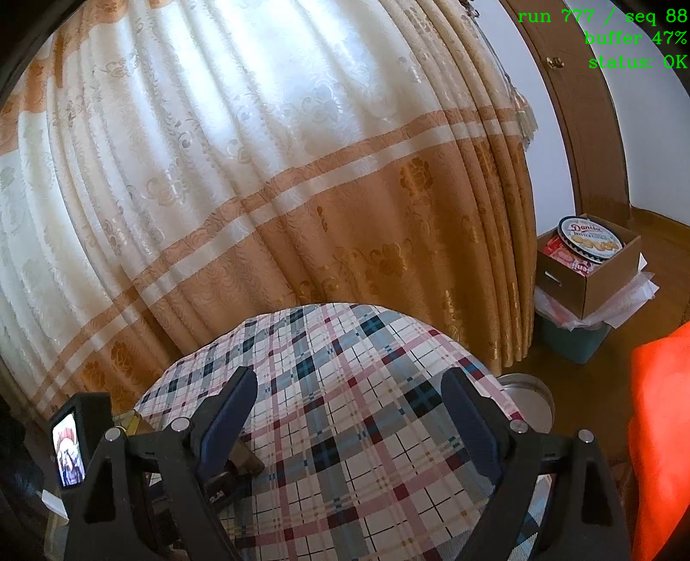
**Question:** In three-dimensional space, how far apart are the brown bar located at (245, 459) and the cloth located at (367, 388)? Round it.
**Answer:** 12 centimeters.

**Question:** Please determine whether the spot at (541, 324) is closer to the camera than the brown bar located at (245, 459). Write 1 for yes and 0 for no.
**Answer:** 0

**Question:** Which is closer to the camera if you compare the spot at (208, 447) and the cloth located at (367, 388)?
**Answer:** The spot at (208, 447).

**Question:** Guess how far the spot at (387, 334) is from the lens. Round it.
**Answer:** 25 centimeters.

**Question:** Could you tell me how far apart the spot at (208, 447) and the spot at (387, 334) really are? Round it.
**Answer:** 20 centimeters.

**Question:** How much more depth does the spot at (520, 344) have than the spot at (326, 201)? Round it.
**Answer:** 17 centimeters.

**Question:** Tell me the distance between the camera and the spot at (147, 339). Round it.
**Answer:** 43 centimeters.

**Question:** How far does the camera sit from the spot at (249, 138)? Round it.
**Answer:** 36 centimeters.

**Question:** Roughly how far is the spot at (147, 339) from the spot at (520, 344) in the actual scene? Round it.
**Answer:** 96 centimeters.

